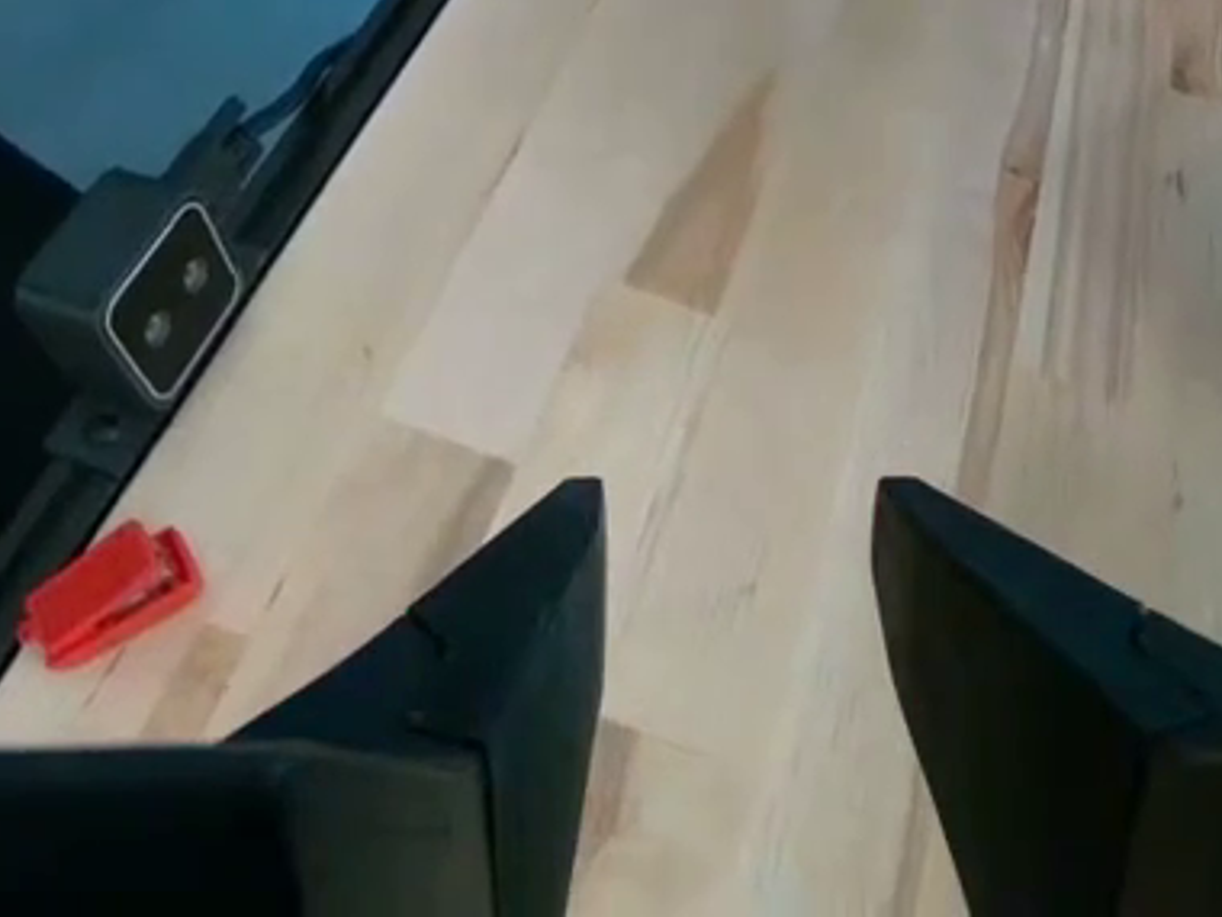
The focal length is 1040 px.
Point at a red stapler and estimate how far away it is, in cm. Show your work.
Location: (127, 583)
Opposite edges: (80, 557), (132, 635)
Size in the image = √((132 - 80)² + (635 - 557)²) = 94 px
Actual size ≈ 2.3 cm
Depth = focal length × actual size / size in the image = 1040 × 2.3 / 94 = 25.4 cm
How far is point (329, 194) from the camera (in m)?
0.338
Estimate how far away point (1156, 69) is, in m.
0.415
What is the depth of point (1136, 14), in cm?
43.2
